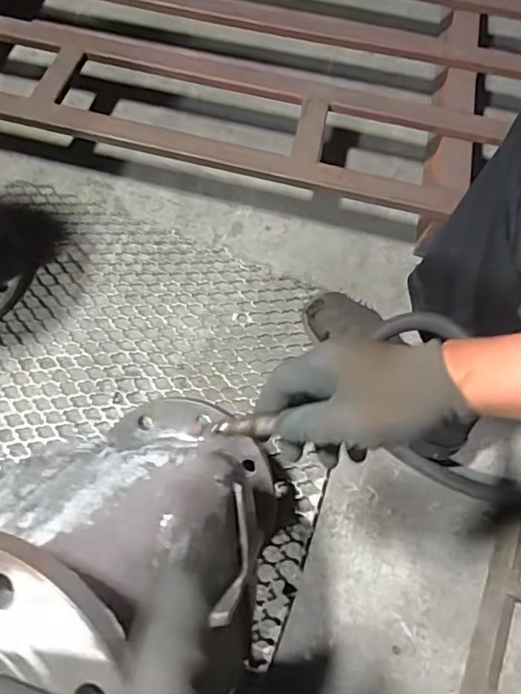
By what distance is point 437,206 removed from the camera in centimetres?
74.8

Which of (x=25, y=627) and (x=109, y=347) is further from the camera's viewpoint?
(x=109, y=347)

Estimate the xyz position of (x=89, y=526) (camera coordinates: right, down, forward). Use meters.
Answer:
(-0.112, 0.113, 0.379)

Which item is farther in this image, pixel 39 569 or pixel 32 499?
pixel 32 499

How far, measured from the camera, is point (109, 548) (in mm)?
364

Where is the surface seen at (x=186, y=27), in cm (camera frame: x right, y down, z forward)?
(-14.2, -62.2, 98.7)

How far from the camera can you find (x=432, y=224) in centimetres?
77.5

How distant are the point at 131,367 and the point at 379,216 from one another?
0.462 meters

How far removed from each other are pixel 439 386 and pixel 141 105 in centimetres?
81.5

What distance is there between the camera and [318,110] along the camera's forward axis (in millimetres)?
814

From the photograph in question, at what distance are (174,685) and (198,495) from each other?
156 millimetres

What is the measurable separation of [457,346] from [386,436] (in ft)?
0.270

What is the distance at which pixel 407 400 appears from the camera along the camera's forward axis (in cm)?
37.6

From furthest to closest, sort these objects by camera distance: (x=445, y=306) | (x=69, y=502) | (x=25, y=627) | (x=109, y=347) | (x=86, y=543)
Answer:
(x=109, y=347) → (x=445, y=306) → (x=69, y=502) → (x=86, y=543) → (x=25, y=627)

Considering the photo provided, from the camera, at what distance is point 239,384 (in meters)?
0.770

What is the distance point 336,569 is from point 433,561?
4.62 inches

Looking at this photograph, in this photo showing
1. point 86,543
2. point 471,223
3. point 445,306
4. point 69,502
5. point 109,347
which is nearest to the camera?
point 86,543

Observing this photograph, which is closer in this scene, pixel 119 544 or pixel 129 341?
pixel 119 544

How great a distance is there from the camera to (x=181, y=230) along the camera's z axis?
856mm

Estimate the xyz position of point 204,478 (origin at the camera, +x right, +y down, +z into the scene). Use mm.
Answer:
(-43, 96, 441)

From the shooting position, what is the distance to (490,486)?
741mm

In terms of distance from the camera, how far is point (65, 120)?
2.492 feet

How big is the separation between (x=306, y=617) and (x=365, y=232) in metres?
0.541
